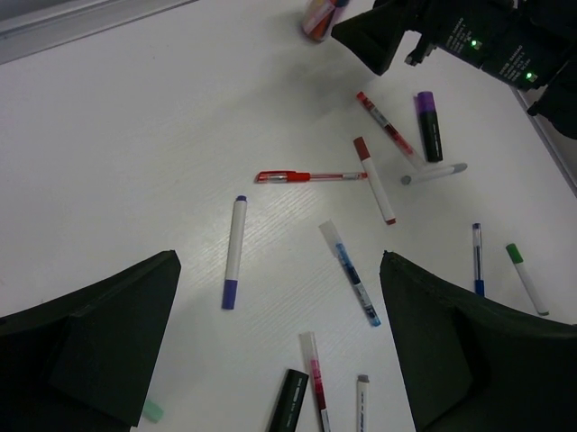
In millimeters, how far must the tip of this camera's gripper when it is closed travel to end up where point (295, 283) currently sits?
260

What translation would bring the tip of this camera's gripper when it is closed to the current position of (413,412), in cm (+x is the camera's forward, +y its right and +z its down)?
(-3.7, 4.6, 4.4)

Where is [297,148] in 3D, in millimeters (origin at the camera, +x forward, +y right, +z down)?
(435, 6, -84)

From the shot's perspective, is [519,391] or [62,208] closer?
[519,391]

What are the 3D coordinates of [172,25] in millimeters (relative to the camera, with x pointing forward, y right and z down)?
(403, -137, -220)

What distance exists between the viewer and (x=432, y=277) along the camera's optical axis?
0.11 m

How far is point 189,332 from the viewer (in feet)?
1.15

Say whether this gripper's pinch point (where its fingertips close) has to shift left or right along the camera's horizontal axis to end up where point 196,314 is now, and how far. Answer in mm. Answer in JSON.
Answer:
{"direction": "left", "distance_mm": 89}

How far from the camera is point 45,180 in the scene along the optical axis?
1.074 ft

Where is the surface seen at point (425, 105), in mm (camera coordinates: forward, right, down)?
(516, 195, -162)

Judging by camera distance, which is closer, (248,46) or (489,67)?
(489,67)

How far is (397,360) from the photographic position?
1.424 ft

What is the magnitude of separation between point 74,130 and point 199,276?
0.19 meters

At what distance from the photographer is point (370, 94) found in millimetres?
495

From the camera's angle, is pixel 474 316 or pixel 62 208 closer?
pixel 474 316

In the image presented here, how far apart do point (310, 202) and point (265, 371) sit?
0.20m

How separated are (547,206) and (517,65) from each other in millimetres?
388

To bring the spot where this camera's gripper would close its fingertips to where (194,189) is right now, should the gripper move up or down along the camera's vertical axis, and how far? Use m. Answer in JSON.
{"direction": "up", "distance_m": 0.047}

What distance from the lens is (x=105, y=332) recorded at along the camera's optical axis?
9.4 centimetres

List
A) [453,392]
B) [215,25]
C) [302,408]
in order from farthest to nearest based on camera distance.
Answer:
1. [215,25]
2. [302,408]
3. [453,392]

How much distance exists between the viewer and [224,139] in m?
0.40

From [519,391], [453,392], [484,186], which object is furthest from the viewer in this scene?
[484,186]

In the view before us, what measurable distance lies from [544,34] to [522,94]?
40.1cm

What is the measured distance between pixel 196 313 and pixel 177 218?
0.10m

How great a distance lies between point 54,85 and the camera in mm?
344

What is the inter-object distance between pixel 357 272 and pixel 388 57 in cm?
24.5

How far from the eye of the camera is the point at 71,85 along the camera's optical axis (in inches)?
13.81
